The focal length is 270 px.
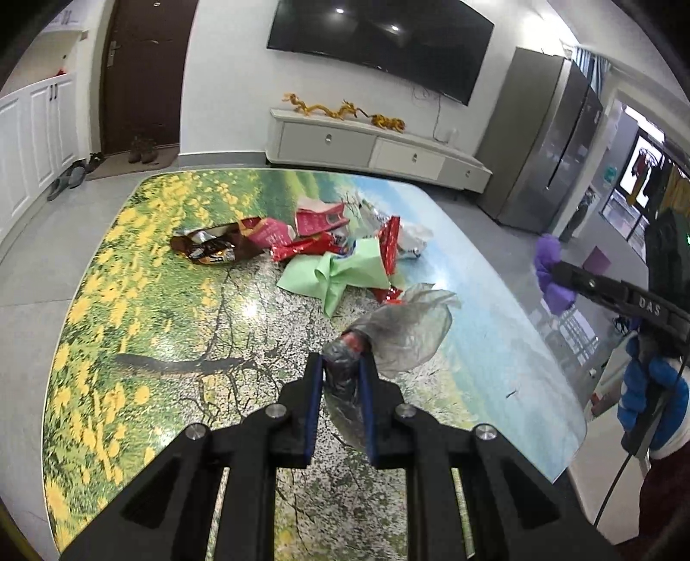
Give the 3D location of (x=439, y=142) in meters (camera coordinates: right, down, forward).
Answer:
(0.835, -1.261, 1.882)

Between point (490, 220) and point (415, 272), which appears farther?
point (490, 220)

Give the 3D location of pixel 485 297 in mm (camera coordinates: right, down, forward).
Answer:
(202, 10, 332)

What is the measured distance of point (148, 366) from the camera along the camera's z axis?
0.165 meters

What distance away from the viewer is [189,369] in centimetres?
17.5

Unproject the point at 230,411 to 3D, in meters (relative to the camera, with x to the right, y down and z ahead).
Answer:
(-0.079, 0.086, 0.163)

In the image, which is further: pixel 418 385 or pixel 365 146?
pixel 365 146

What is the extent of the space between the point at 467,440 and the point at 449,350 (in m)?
0.199

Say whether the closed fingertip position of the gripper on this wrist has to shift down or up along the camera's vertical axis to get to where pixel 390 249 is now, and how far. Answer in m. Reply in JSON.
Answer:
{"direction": "up", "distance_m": 0.075}

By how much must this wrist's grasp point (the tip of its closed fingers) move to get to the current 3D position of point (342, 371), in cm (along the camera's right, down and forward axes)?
(0.1, 0.2, -1.5)

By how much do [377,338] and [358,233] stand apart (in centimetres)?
24.5

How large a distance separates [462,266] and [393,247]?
0.587 ft

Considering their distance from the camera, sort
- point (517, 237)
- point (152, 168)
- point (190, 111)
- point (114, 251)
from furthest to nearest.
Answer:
1. point (517, 237)
2. point (152, 168)
3. point (190, 111)
4. point (114, 251)

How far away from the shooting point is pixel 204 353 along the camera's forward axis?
7.43 inches

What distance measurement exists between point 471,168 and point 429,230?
6.671 feet

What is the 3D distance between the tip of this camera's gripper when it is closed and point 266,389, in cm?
8.5

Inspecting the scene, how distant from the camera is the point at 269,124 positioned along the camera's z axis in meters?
1.404

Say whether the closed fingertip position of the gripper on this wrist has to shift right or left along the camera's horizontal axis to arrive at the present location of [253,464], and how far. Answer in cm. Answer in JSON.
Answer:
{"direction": "left", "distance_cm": 2.2}

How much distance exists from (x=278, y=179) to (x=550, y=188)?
262.6 centimetres

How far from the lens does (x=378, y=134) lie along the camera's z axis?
144.7 centimetres

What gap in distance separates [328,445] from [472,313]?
0.766 feet

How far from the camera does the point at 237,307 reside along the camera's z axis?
0.229 m

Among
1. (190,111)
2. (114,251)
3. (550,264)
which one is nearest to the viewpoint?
(550,264)

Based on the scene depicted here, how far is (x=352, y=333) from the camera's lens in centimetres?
13.1

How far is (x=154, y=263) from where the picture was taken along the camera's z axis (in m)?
0.237

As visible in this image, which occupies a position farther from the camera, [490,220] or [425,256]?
[490,220]

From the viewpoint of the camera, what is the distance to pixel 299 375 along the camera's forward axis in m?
0.199
